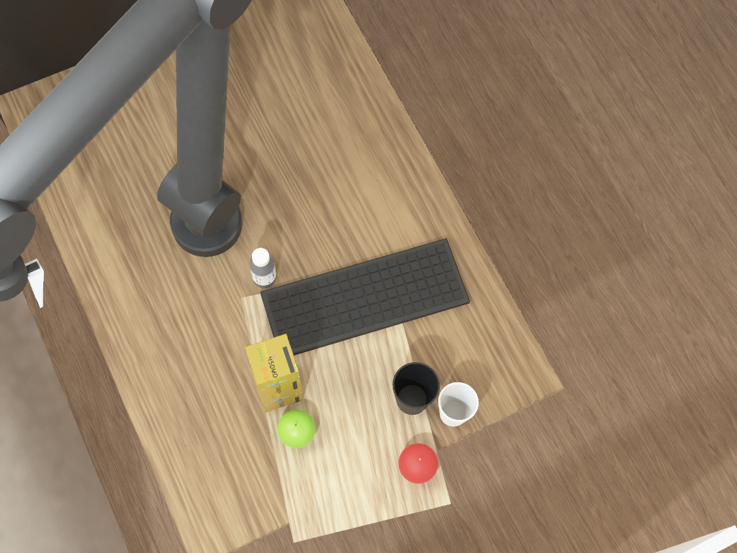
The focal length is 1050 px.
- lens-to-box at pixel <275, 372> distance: 5.4 feet
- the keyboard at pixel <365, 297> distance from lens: 6.2 feet
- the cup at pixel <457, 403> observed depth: 6.1 feet
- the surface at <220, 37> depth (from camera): 4.7 feet
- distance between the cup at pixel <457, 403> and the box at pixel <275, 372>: 1.2 feet
